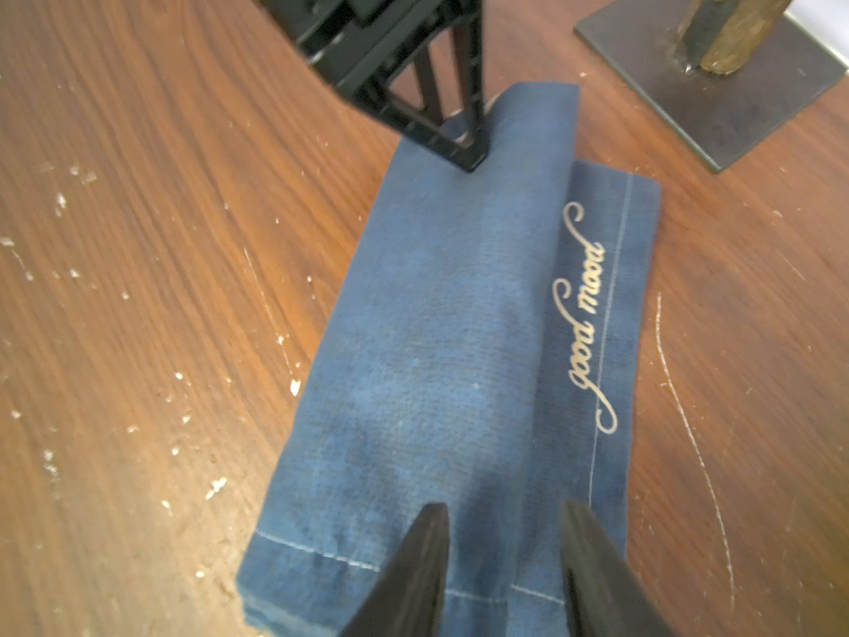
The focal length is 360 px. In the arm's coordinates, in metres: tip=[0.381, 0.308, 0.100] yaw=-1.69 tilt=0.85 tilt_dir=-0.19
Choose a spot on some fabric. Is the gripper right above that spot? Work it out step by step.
Fabric: at (468, 399)
Going straight down, the gripper lands at: (473, 511)
Error right in the image ≈ -0.003 m
Error up in the image ≈ 0.034 m
Image right, in the arm's axes = (cos(yaw), sin(yaw)) = (cos(-1.69), sin(-1.69)) = (-0.119, -0.993)
Image up, in the arm's axes = (-sin(yaw), cos(yaw)) = (0.993, -0.119)
Move = error right × image right + error up × image up = -0.003 × (-0.119, -0.993) + 0.034 × (0.993, -0.119) = (0.034, -0.001) m
New position = tip + move = (0.381, 0.308) + (0.034, -0.001) = (0.415, 0.307) m
Length of the move = √(0.034² + (-0.001)²) = 0.034 m
Lined up (within 0.02 m)? 0.034 ≥ 0.02, so no
